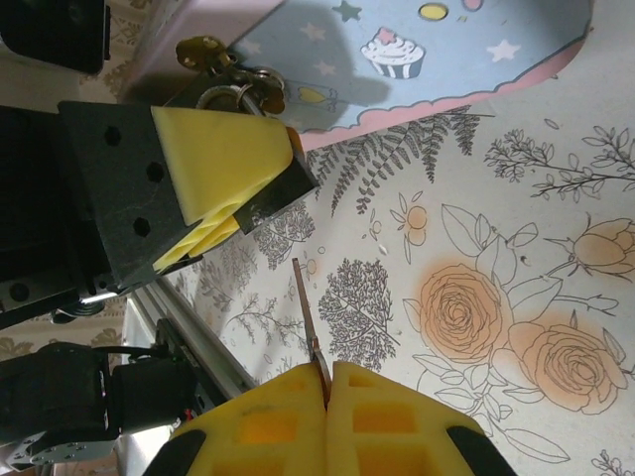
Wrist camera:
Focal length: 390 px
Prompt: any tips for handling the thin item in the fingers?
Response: Grip gently, keep the tip clear

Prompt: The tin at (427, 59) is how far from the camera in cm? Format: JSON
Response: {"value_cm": 10.6}

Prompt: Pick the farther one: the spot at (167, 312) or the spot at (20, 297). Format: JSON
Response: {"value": "spot at (167, 312)"}

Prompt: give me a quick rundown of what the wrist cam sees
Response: Yellow gripper fingers at the bottom are closed around a thin, rusty-looking stick. Another black and yellow gripper comes in from the left, near a pastel box with a cupcake and stars on it and a brass-coloured metal clasp. Everything sits over a pale floral-print surface, with more dark robot hardware at the lower left.

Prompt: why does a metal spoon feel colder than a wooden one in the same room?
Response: Metal conducts heat away from your hand faster than wood does.

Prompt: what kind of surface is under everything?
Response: Pale floral-print covering

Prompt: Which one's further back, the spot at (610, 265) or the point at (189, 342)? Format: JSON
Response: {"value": "point at (189, 342)"}

